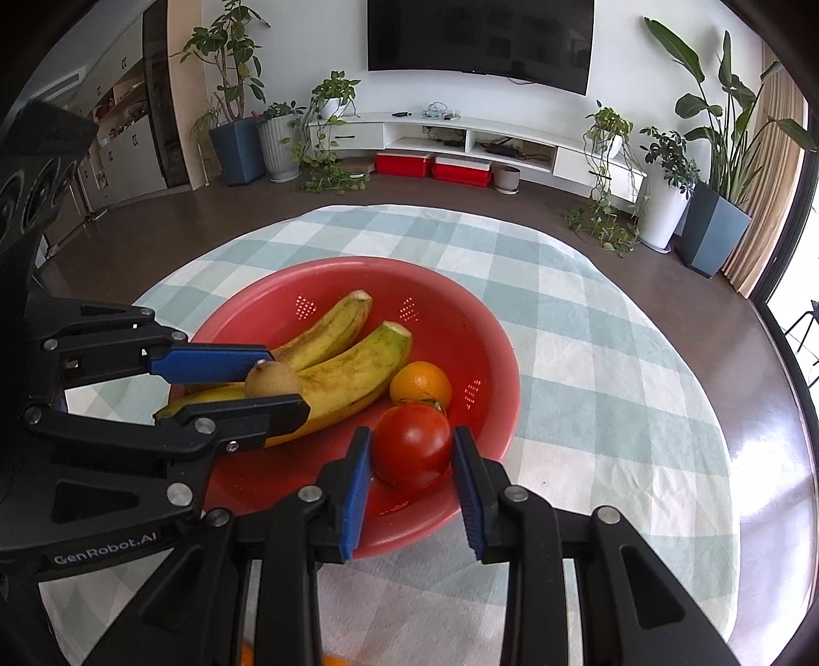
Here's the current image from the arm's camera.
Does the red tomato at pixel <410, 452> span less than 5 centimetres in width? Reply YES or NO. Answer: YES
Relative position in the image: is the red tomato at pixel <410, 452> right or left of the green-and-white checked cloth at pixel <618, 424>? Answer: left
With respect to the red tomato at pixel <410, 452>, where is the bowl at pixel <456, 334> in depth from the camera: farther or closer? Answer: farther
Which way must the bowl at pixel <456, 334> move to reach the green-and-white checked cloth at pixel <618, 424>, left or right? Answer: right
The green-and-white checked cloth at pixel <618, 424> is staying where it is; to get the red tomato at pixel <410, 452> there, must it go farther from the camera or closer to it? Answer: farther
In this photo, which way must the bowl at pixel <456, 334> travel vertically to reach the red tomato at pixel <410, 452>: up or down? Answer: down
